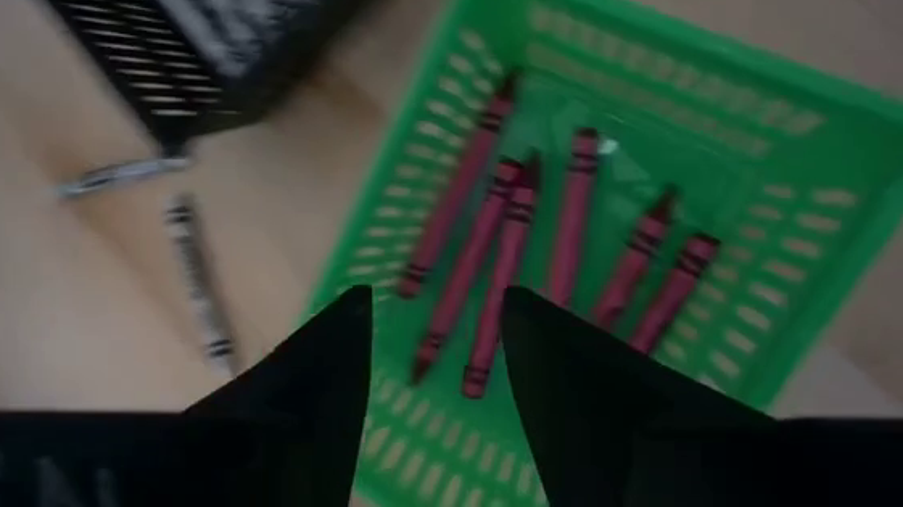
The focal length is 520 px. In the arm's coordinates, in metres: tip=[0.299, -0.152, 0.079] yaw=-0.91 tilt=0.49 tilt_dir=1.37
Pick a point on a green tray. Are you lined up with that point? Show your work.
Green tray: pixel (778, 139)
Where the gripper would land: (497, 278)
Offset right in the image ≈ 0.081 m
Offset up in the image ≈ 0.042 m
Image right, in the arm's axes = (cos(yaw), sin(yaw)) = (cos(-0.91), sin(-0.91)) = (0.614, -0.790)
Image up, in the arm's axes = (-sin(yaw), cos(yaw)) = (0.790, 0.614)
Move = offset right × image right + offset up × image up = 0.081 × (0.614, -0.790) + 0.042 × (0.790, 0.614) = (0.083, -0.038) m
New position = tip + move = (0.299, -0.152) + (0.083, -0.038) = (0.382, -0.190) m
Distance to move = √(0.083² + (-0.038)²) = 0.091 m
Lined up (within 0.02 m)? 0.091 ≥ 0.02, so no
